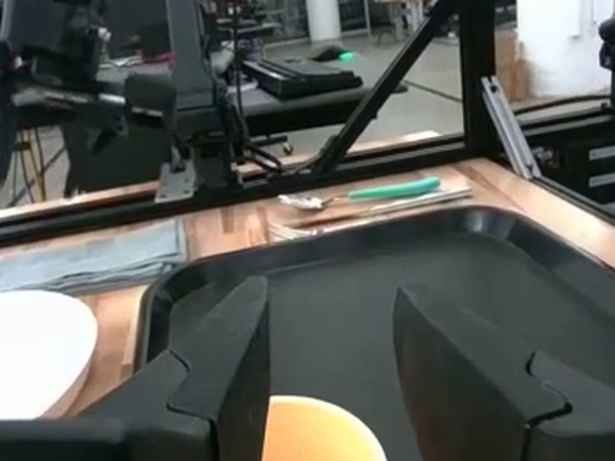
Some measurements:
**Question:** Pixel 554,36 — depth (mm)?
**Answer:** 3882

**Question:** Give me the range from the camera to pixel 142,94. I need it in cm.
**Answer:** 44.9

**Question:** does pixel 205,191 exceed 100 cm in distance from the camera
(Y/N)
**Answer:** N

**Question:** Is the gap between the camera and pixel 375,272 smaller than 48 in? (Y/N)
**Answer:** Y

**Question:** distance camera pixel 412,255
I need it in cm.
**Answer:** 55.7

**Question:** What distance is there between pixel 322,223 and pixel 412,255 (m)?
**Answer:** 0.142

